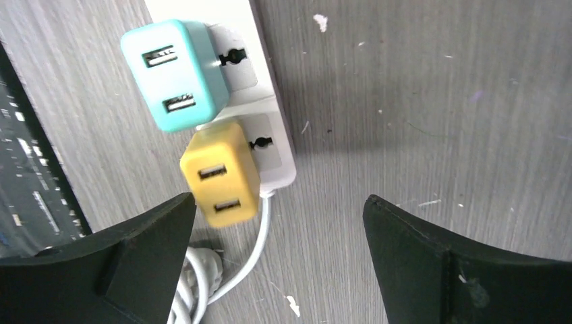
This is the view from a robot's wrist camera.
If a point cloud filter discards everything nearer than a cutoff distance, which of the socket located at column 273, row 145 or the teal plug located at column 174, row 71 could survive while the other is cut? The socket.
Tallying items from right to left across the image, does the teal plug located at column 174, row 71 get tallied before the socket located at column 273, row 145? No.
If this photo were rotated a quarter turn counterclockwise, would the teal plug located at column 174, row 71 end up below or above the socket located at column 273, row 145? Below.
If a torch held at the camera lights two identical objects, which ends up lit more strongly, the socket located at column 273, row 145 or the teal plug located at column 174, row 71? The teal plug.
